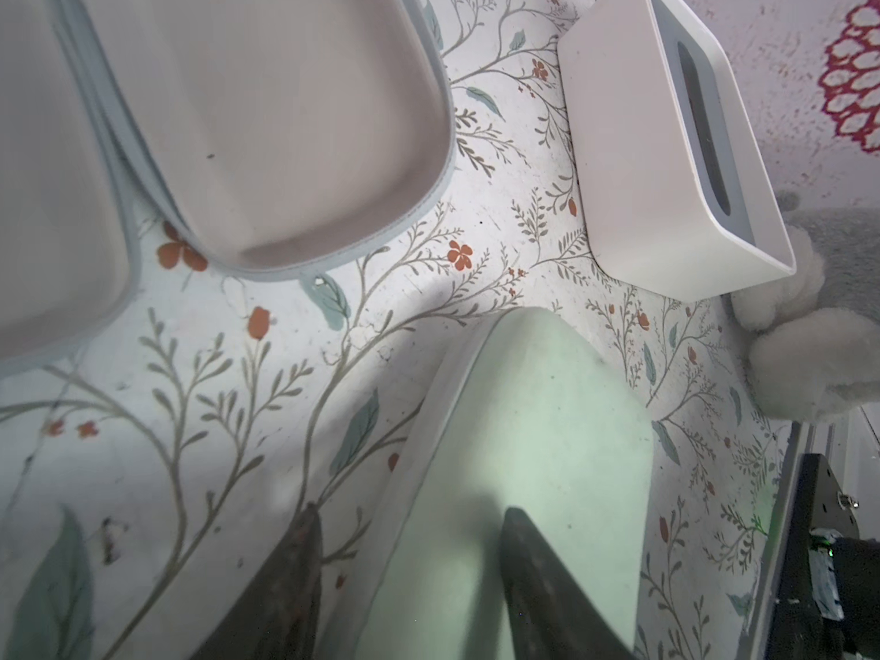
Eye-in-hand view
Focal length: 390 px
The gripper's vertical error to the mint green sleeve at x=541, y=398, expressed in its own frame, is 0.6 in up.
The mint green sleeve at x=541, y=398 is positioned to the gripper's right.
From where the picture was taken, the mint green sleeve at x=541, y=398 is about 4.5 in away.
